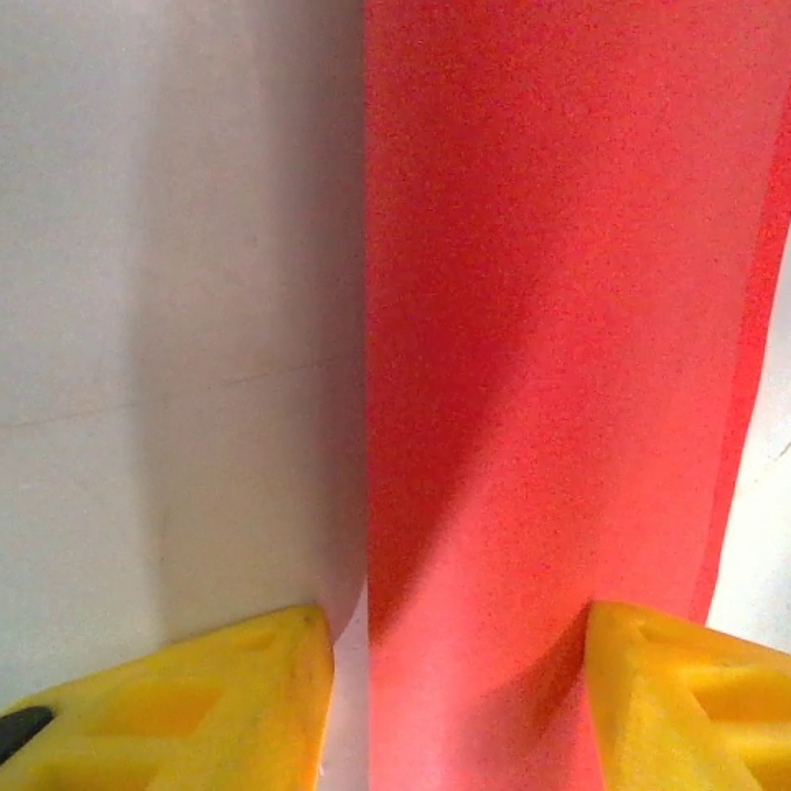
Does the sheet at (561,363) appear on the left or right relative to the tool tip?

right

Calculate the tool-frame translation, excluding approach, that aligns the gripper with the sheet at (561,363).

right: 1.5 cm and up: 3.6 cm

